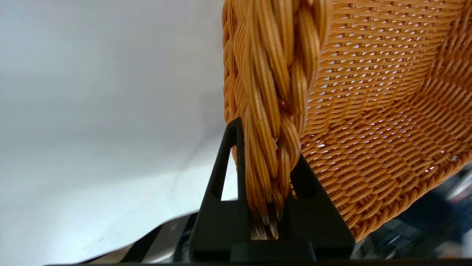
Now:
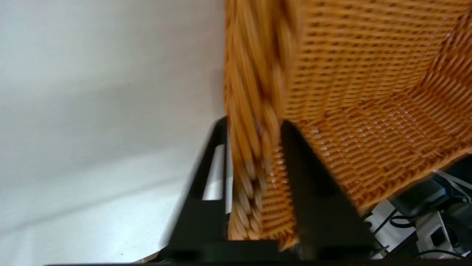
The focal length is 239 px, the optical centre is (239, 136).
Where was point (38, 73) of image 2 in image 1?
[109, 59]
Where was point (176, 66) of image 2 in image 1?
[191, 72]
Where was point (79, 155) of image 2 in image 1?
[108, 126]
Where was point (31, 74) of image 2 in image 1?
[104, 59]
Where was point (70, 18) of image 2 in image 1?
[141, 29]
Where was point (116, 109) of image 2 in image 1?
[146, 94]
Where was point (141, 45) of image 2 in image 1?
[174, 54]
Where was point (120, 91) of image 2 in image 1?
[152, 82]
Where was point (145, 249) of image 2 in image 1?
[123, 236]
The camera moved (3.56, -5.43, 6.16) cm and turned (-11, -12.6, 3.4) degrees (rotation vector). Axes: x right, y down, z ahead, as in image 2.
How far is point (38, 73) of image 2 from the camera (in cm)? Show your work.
In image 1: (109, 59)
Lens distortion: small
With the camera's turn undone = (109, 59) rotated by (11, 12.6, -3.4) degrees = (158, 21)
Disparity in x = 158 - 38 = 120 px
Pixels from centre = 158 - 239 = -81 px
Depth = (focal length * move right - pixels from centre * move ahead) / disparity = (239 * 3.56 - (-81) * 6.16) / 120 = (850.84 - (-498.96)) / 120 = 1349.8 / 120 = 11.2 cm
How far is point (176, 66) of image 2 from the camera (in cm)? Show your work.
In image 1: (191, 72)
Lens distortion: small
With the camera's turn undone = (191, 72) rotated by (11, 12.6, -3.4) degrees = (238, 23)
Disparity in x = 238 - 176 = 62 px
Pixels from centre = 238 - 239 = -1 px
Depth = (focal length * move right - pixels from centre * move ahead) / disparity = (239 * 3.56 - (-1) * 6.16) / 62 = (850.84 - (-6.16)) / 62 = 857 / 62 = 13.8 cm
